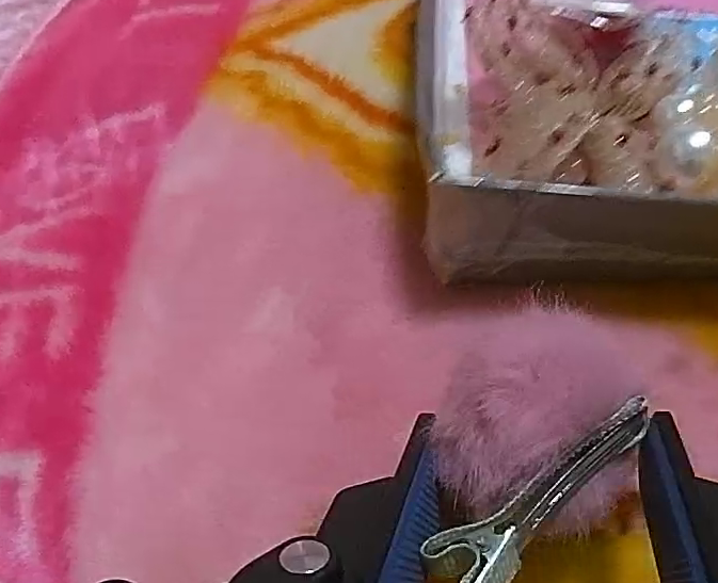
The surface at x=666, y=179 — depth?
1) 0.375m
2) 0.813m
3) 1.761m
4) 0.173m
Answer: 4
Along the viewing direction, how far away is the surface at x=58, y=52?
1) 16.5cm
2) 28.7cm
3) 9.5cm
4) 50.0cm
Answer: 2
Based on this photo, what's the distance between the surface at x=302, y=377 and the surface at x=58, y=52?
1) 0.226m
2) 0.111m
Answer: 1
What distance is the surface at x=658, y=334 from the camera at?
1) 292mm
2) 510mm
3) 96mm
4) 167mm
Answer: 4
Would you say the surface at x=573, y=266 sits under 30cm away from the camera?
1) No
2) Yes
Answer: 2
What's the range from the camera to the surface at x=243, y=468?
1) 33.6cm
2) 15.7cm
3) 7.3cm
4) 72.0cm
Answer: 2
